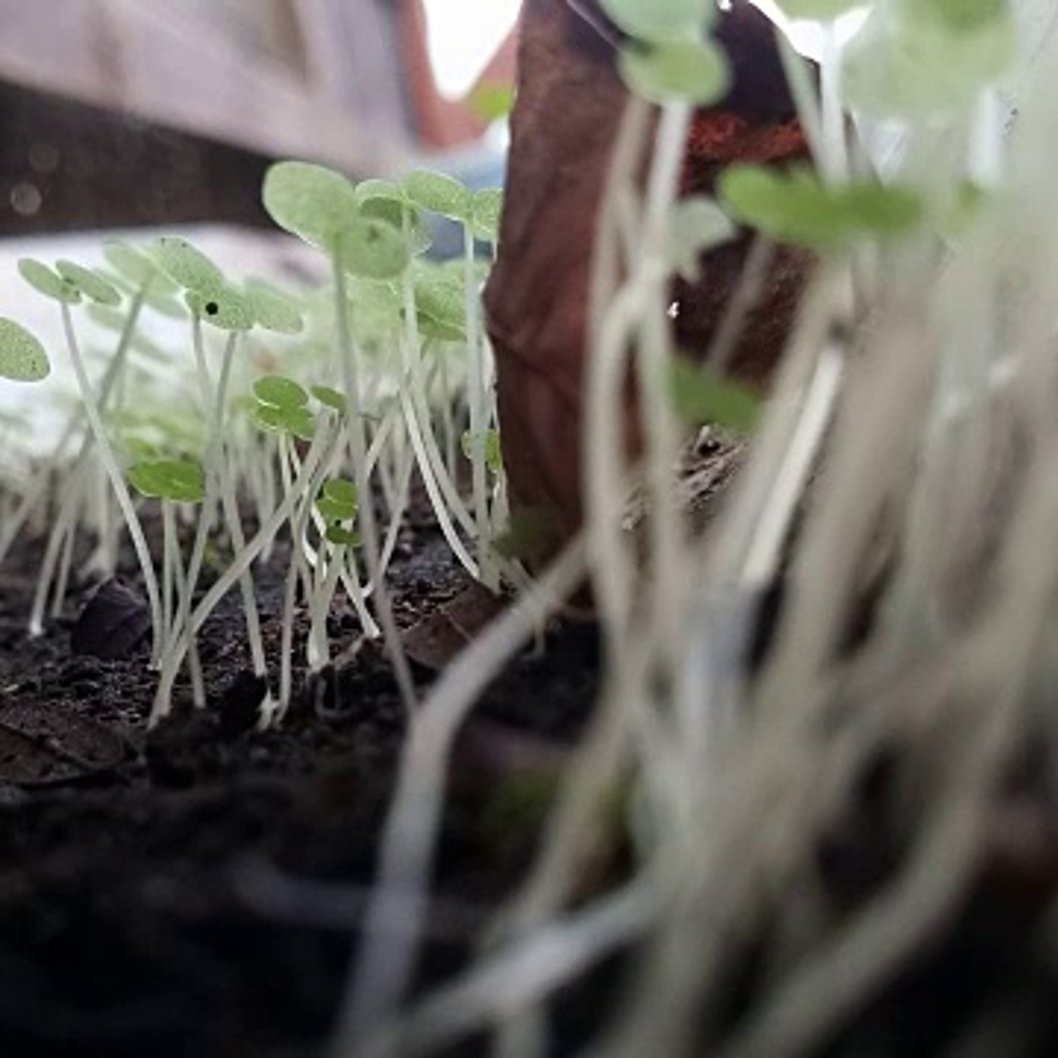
> real length of the green leaf pair at pixel (815, 207)?
10mm
